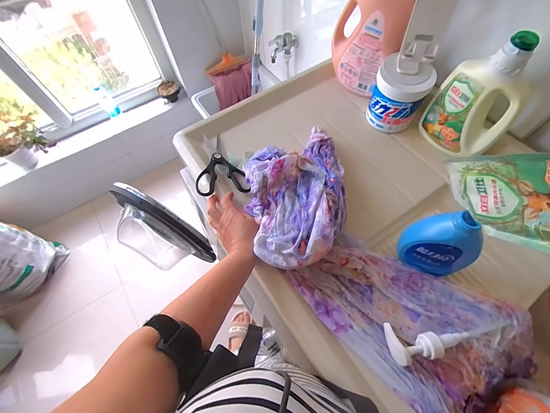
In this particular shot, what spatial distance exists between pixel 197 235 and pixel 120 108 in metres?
0.98

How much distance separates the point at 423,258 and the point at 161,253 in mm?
988

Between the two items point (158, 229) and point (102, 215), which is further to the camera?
point (102, 215)

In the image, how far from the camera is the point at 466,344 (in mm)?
406

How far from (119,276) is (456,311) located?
1.48 m

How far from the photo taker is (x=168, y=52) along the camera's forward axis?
1421 millimetres

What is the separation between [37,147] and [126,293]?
845mm

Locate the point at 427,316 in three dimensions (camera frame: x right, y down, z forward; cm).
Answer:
(24.7, 17.9, 42.3)

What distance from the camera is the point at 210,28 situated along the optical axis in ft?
4.24

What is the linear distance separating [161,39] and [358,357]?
5.348 feet

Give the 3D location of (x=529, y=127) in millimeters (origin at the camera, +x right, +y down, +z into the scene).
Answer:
(504, -156, 516)

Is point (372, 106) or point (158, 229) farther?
point (158, 229)

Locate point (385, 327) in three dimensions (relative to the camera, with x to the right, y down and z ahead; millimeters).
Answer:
(176, 192, 415)

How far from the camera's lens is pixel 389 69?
55.3cm

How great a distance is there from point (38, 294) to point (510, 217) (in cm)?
181.9

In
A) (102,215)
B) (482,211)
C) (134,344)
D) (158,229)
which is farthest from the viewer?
(102,215)

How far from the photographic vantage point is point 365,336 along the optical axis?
1.354 feet

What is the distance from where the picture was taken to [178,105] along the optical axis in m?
1.61

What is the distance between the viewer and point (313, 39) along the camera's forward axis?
1.10 meters

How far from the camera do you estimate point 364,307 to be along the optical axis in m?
0.43

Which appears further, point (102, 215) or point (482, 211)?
point (102, 215)

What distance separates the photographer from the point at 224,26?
1.34 metres

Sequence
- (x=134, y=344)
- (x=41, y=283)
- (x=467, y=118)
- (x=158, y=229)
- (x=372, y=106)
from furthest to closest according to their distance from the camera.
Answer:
(x=41, y=283)
(x=158, y=229)
(x=372, y=106)
(x=467, y=118)
(x=134, y=344)
